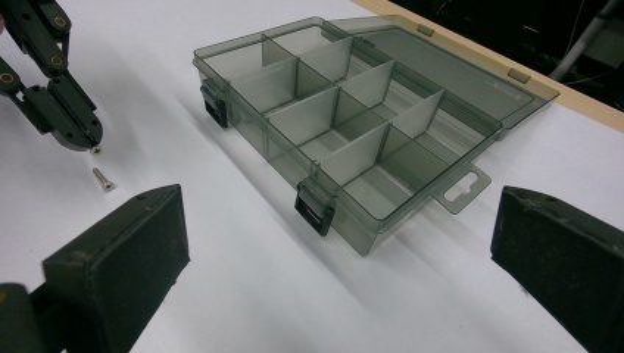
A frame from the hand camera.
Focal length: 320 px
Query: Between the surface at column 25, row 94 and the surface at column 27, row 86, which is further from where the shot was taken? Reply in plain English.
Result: The farther one is the surface at column 27, row 86.
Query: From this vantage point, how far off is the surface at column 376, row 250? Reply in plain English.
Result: 7.6 inches from the camera.
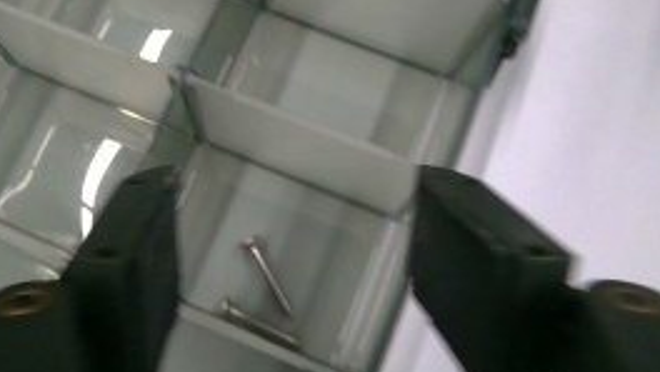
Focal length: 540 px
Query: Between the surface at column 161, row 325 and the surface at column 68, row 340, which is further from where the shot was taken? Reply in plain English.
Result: The farther one is the surface at column 161, row 325.
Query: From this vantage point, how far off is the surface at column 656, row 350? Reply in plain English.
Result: 2.6 inches from the camera.
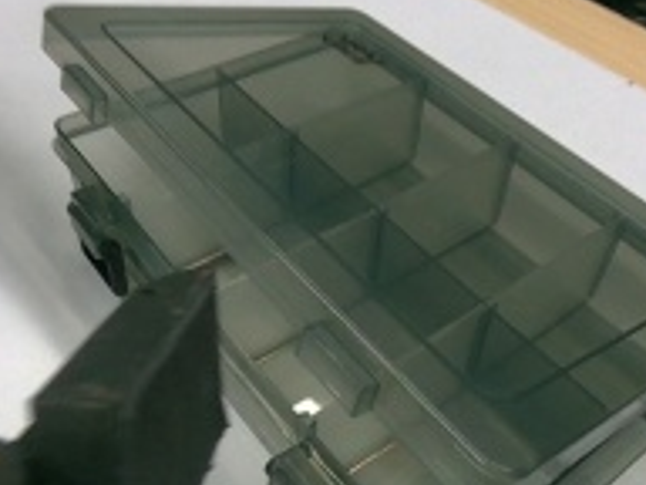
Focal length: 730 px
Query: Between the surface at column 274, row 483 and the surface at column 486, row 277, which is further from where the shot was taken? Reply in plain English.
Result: The farther one is the surface at column 486, row 277.
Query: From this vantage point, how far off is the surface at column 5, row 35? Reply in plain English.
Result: 14.6 inches from the camera.
